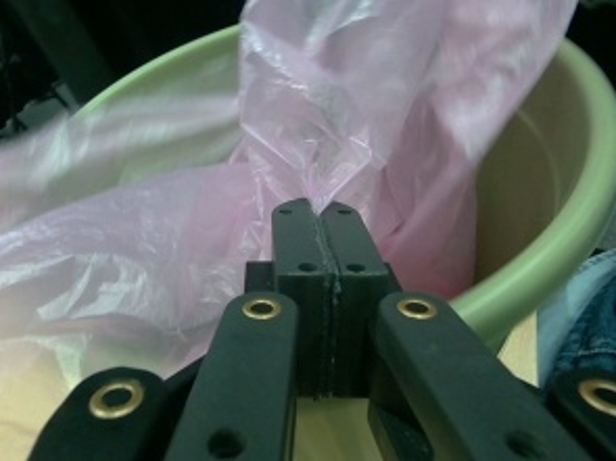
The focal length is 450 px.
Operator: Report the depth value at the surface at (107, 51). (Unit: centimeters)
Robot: 145.1 centimetres
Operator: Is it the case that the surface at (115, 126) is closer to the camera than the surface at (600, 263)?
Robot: yes
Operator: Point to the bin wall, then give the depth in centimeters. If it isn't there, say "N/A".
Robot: (600, 138), 12.9 centimetres
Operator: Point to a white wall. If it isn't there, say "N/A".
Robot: N/A
